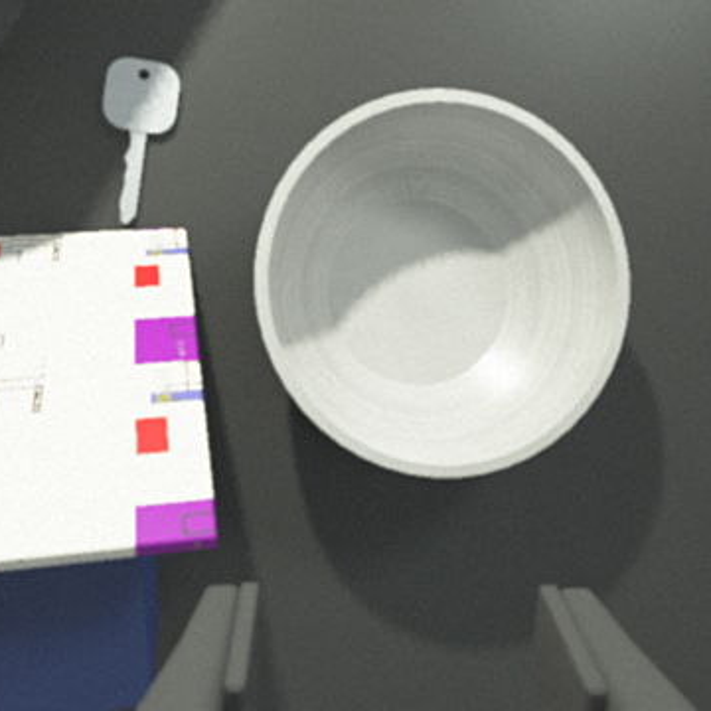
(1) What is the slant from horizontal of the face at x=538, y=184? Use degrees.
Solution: Roughly 56°.
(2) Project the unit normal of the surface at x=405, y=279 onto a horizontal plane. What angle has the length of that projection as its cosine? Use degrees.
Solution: Roughly 90°.
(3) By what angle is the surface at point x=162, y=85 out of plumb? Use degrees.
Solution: Roughly 90°.
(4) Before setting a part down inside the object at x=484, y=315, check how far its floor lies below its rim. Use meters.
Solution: Roughly 0.03 m.
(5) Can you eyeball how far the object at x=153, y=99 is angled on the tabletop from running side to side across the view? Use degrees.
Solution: Roughly 83°.
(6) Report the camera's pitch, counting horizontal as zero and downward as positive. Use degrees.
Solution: Roughly 78°.
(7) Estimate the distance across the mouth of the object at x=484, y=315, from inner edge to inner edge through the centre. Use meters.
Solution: Roughly 0.12 m.
